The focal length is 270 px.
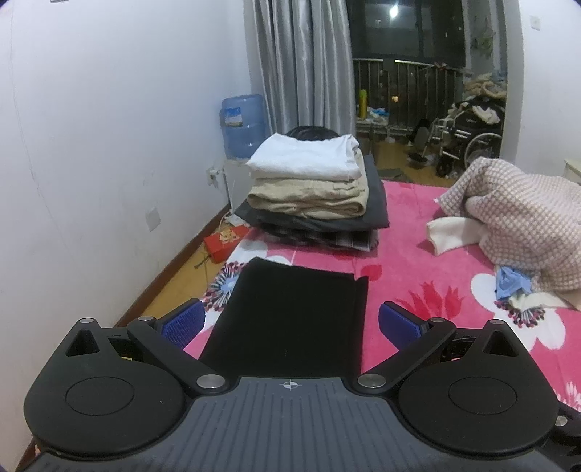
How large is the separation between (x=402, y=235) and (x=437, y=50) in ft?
9.943

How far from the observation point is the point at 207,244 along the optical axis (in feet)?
4.453

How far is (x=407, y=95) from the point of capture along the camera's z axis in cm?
259.4

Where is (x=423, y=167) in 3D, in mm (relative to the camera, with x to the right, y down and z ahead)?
(1178, -650, 2201)

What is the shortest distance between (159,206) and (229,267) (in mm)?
803

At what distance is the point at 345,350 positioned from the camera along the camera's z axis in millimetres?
343

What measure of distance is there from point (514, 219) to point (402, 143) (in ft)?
8.836

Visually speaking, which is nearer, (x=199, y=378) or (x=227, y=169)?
(x=199, y=378)

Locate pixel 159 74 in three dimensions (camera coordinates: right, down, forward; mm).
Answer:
(-602, -744, 956)

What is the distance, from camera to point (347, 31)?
3.812 feet

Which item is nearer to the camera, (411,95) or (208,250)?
(208,250)

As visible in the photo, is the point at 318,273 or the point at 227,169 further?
the point at 227,169

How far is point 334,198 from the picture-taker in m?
0.500

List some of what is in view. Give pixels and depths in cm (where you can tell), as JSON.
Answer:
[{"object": "blue water bottle", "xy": [241, 125]}, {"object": "pink flowered bed", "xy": [417, 290], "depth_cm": 44.4}, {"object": "red box", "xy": [225, 241], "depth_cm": 136.8}, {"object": "flat black garment", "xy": [290, 316], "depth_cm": 40.1}]

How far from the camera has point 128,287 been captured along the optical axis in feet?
3.315

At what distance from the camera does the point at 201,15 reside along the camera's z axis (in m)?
1.041

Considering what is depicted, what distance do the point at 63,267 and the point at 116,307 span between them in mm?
318

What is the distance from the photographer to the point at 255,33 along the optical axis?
1298 mm
